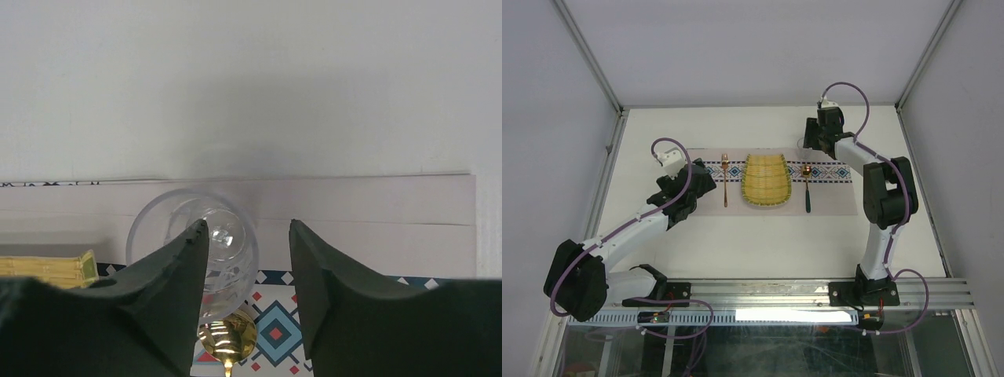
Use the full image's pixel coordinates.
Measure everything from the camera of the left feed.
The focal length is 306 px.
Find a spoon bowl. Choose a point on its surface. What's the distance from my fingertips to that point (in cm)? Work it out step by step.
Where the fingertips would meet: at (249, 227), depth: about 14.9 cm
Spoon bowl: at (228, 338), depth: about 19.1 cm
Forward = object depth - fingertip depth = 19.1 - 14.9 = 4.2 cm
Right of the fingertips: about -1.3 cm
Down from the fingertips: about 7.5 cm
Total distance = sqrt(forward^2 + right^2 + down^2) = sqrt(4.2^2 + (-1.3)^2 + 7.5^2) = 8.7 cm
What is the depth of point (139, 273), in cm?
8.2
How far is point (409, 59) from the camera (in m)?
0.195
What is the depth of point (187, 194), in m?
0.214
